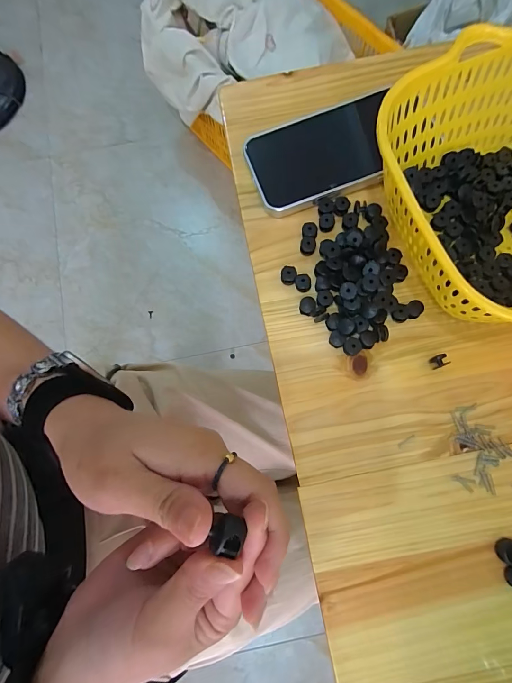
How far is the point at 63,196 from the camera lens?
1283 millimetres

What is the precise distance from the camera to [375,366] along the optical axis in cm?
27.0

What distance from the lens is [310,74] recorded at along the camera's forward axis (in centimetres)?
35.8

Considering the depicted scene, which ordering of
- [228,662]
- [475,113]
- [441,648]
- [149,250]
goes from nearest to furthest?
[441,648]
[475,113]
[228,662]
[149,250]

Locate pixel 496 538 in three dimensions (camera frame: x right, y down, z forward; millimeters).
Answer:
(176, 145, 222)

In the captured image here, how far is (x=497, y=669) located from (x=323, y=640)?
0.815 m

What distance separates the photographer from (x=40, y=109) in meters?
1.411

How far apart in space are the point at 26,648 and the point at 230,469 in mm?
162

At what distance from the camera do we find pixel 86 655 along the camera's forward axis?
13.7 cm

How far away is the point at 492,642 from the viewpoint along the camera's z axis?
0.666 ft

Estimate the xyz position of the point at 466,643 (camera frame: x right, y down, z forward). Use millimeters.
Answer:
(146, 210, 204)

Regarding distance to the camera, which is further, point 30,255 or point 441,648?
point 30,255

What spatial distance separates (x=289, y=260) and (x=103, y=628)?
27.4cm

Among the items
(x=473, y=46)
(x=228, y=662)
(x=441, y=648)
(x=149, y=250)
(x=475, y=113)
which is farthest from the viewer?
(x=149, y=250)

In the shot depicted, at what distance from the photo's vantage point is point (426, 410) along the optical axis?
0.257m

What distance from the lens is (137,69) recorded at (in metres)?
1.391

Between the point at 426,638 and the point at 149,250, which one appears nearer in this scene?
the point at 426,638

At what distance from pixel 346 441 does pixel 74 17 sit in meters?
1.974

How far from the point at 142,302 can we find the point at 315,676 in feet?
3.824

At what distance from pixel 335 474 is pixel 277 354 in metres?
0.105

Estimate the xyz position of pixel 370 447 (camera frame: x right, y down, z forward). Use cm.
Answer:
(9.1, 8.5, 25.2)

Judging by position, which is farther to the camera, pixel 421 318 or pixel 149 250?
pixel 149 250

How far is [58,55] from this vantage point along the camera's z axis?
4.960ft
